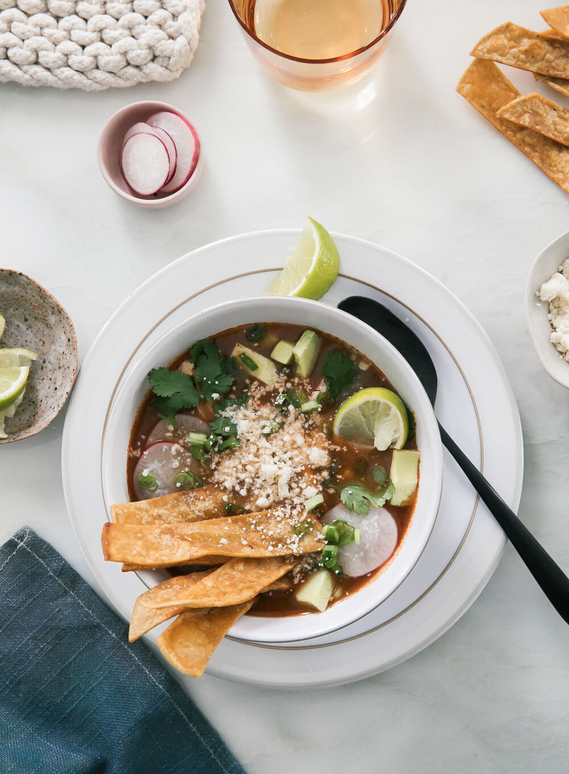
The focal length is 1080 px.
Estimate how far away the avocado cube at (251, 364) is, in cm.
61.1
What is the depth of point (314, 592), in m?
0.60
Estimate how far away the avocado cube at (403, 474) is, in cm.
59.9
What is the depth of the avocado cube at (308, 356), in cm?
60.4
